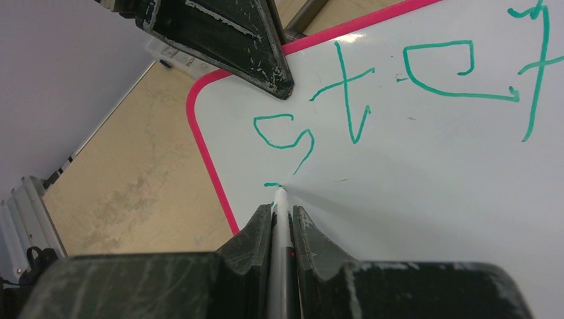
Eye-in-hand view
Measured in 3D, the distance from the point at (510, 92) to the point at (412, 215) is 85 mm.
Of the point at (310, 183) and the point at (286, 234), the shallower in depth is the point at (286, 234).
The estimated depth of the point at (510, 92) from the camera is 149 mm.
From where the picture was taken, the point at (267, 80) is about 165 mm away.
Of the pair the point at (304, 14) and the point at (187, 12), the one farther out is the point at (304, 14).
